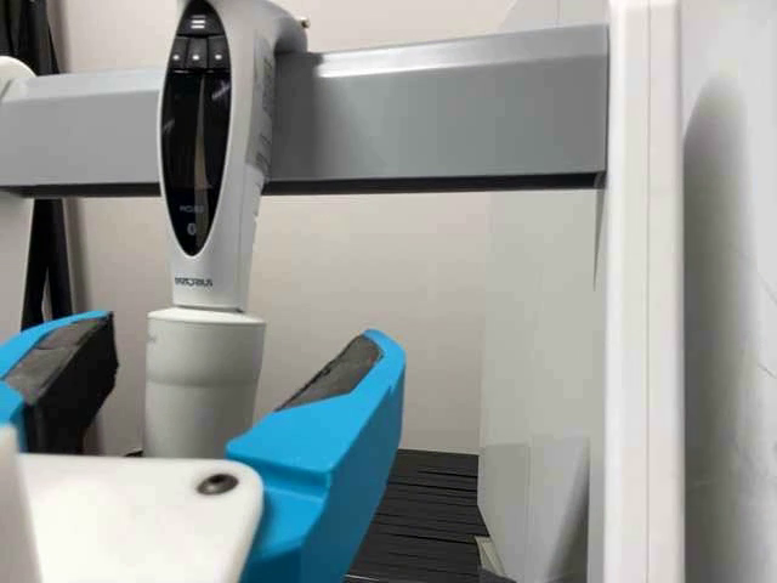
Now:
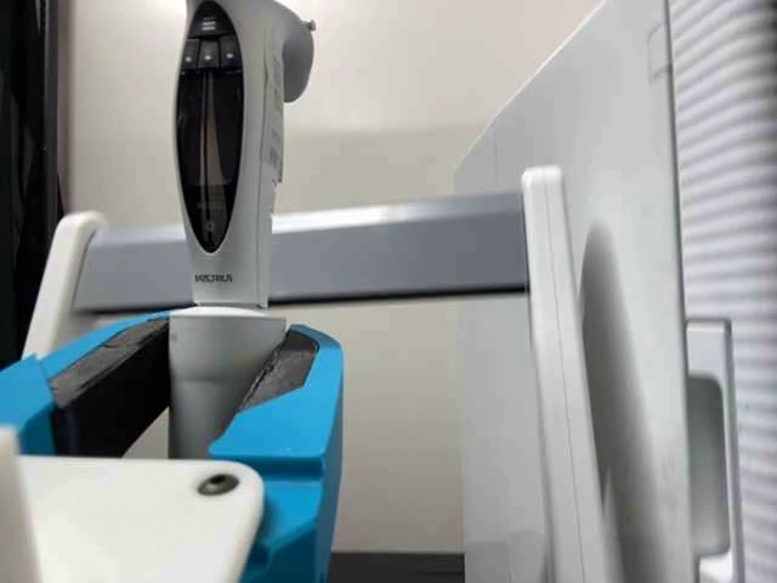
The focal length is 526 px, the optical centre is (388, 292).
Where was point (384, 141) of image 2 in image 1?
out of view
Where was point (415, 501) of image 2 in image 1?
[432, 398]
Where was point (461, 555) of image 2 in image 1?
[476, 457]
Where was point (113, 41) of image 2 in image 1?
out of view
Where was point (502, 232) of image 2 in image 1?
[571, 90]
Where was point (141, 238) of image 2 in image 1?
[68, 91]
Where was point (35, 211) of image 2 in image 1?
hidden
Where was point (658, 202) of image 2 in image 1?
out of view
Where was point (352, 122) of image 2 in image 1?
out of view
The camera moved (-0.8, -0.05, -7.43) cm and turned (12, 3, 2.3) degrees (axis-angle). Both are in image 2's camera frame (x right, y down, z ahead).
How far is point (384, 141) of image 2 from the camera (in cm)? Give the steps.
Same point in image 1: out of view, so can't triangulate
Depth ≈ 96.3 cm
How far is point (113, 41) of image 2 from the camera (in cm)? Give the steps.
Same point in image 1: out of view, so can't triangulate
Depth ≈ 105.1 cm
